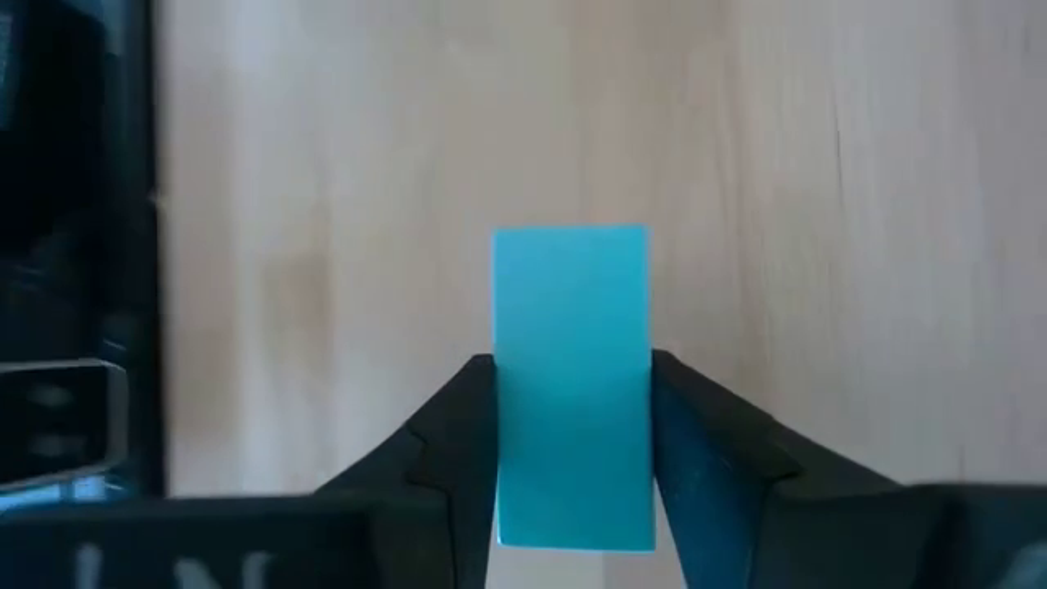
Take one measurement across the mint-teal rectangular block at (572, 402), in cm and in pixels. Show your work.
True size ≈ 6.0 cm
Opposite edges: (569, 228), (575, 549)
Apparent size = sqrt((575 - 569)^2 + (549 - 228)^2) = 321 px
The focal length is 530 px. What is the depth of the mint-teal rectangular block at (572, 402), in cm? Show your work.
Distance from the camera = focal length * true size / apparent size = 530 * 6.0 / 321 = 9.9 cm
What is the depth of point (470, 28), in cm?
16.8
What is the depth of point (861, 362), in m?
0.124
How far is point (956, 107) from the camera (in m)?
0.119
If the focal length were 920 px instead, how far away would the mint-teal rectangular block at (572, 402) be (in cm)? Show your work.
Distance from the camera = focal length * true size / apparent size = 920 * 6.0 / 321 = 17.2 cm
